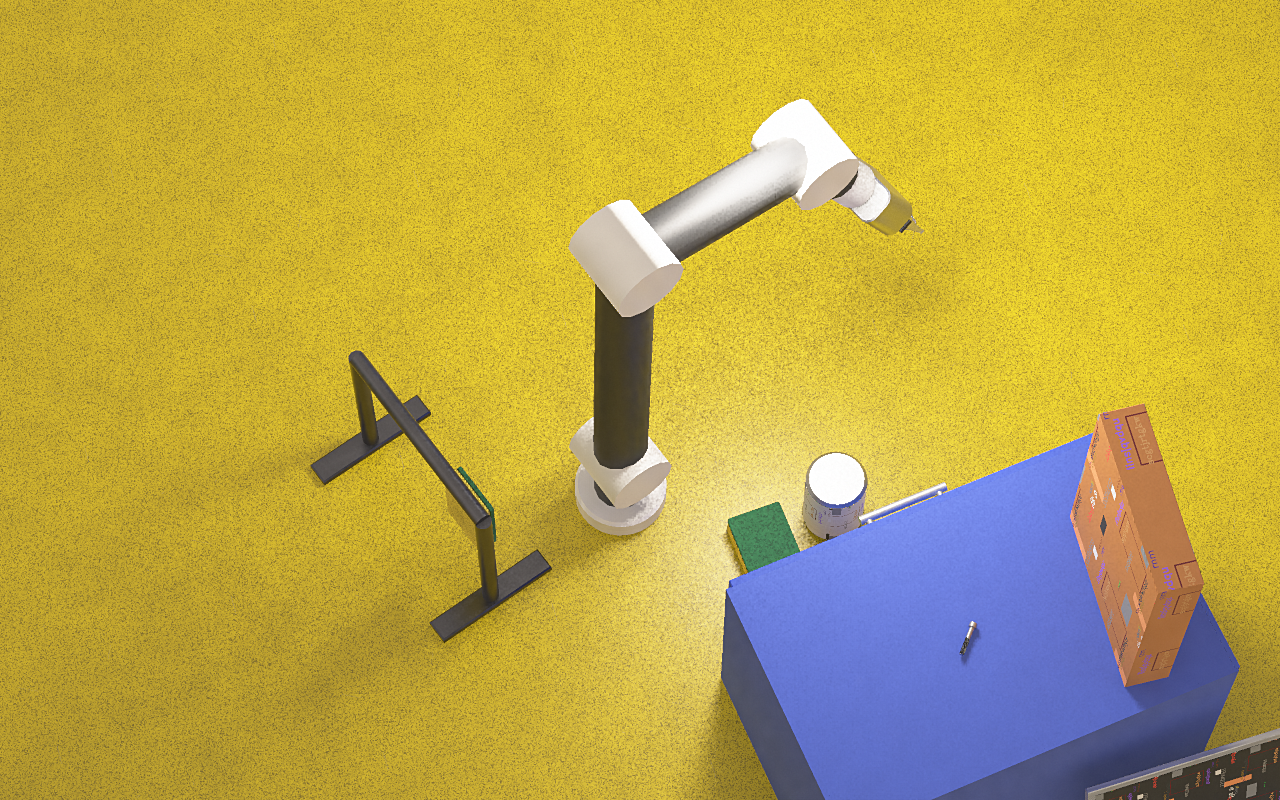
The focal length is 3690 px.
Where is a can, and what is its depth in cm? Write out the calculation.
Pixel: (834, 494)
Opposite edges: (804, 492), (864, 499)
Size in the image = √((864 − 804)² + (499 − 492)²) = 60 px
True size ≈ 7.3 cm
Distance from the camera = focal length × true size / size in the image = 3690 × 7.3 / 60 = 448.9 cm
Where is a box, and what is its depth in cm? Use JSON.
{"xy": [1135, 545], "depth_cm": 389.3}
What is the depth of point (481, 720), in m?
4.405
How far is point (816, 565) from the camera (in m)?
4.167
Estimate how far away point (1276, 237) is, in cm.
466.4
